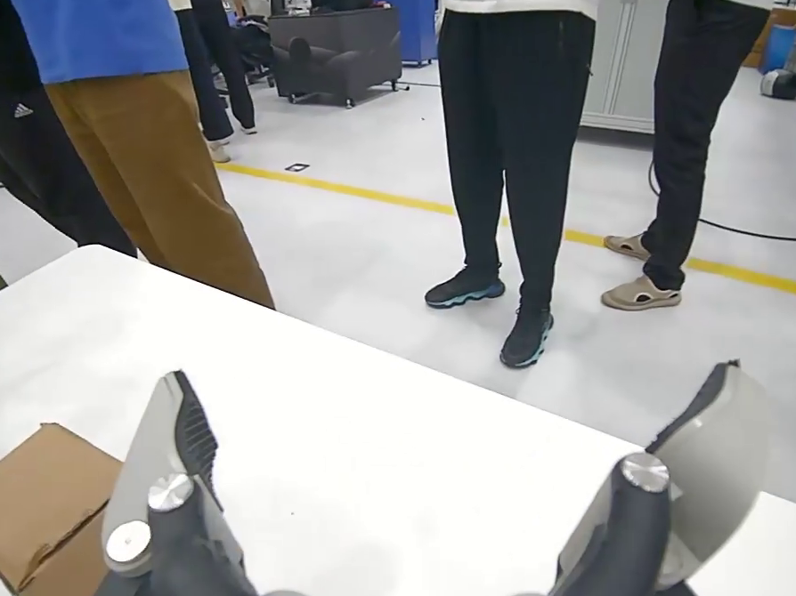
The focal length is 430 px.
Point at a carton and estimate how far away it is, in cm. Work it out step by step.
Pixel: (44, 507)
Opposite edges: (3, 583), (86, 440)
Span in pixels = √((86 - 3)² + (583 - 440)²) = 165 px
Real span ≈ 8.4 cm
Distance from the camera = focal length × real span / span in pixels = 430 × 8.4 / 165 = 21.9 cm
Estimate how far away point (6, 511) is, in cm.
21.8
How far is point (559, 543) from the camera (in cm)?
28.6
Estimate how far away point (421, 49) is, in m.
4.11
